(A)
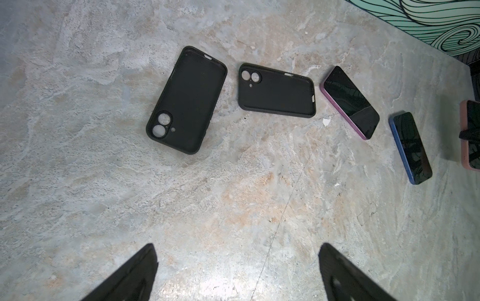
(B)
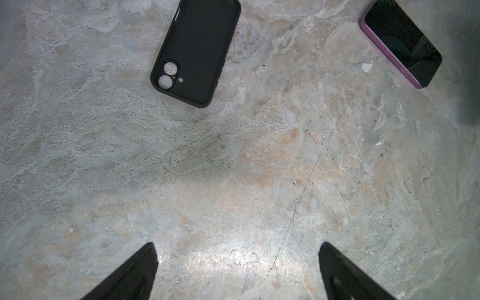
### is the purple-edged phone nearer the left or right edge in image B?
Right.

